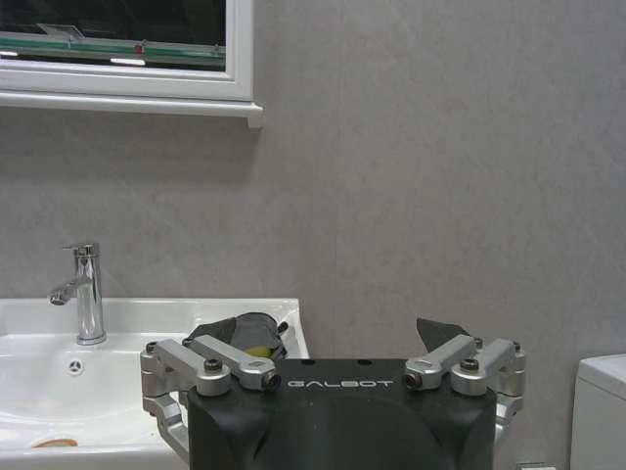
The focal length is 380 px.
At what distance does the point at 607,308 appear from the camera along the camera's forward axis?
36.40 inches

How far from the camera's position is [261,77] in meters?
0.797

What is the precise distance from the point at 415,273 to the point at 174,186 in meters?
0.558

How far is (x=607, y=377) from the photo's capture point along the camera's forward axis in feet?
2.724

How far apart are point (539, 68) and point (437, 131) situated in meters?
0.281

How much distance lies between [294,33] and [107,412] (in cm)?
80.7

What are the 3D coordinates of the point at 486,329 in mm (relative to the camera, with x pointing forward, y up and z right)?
(896, -216, 422)

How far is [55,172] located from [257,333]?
20.74 inches

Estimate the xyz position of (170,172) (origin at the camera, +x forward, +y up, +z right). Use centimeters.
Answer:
(79.0, 13.5, -28.3)

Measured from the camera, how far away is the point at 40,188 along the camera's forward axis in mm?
765

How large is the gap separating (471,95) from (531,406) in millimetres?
756

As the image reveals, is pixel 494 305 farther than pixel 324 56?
Yes

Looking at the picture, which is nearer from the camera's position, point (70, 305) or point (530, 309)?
point (70, 305)

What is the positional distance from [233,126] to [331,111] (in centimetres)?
21.0

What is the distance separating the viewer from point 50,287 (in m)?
0.779

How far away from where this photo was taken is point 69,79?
25.77 inches

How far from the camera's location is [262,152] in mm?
809

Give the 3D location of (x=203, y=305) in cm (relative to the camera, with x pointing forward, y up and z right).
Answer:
(79.1, -13.9, -21.4)

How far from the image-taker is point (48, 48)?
683mm

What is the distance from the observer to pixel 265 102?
802mm

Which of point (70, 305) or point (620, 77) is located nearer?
point (70, 305)
